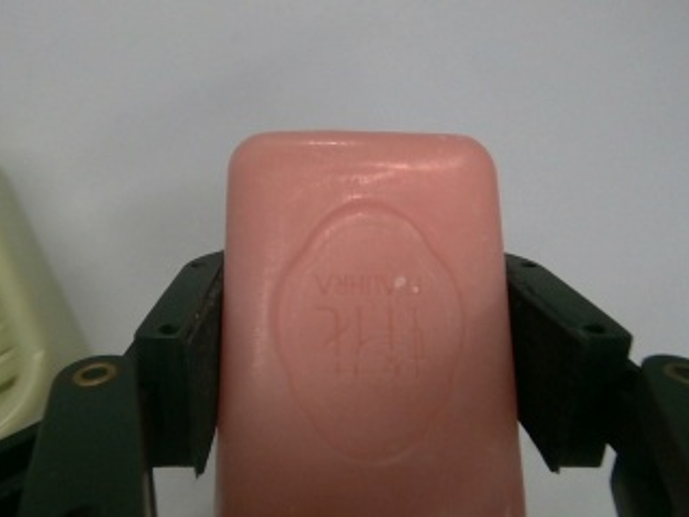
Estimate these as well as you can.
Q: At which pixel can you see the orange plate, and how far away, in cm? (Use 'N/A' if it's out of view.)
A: N/A
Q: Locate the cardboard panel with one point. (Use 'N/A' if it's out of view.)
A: N/A
